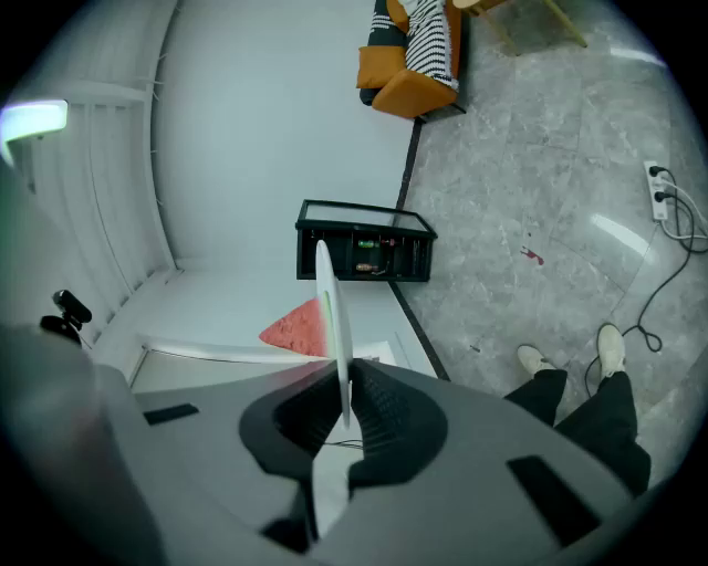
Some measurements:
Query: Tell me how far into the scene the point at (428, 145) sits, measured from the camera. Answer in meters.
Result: 1.145m.
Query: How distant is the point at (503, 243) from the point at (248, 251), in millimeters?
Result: 2149mm.
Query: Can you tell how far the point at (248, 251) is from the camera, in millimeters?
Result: 1639mm.
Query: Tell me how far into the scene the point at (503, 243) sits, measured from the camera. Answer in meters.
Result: 0.683m.
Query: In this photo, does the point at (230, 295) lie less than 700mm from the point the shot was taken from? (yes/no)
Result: No.
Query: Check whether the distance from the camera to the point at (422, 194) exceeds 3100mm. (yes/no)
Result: No.
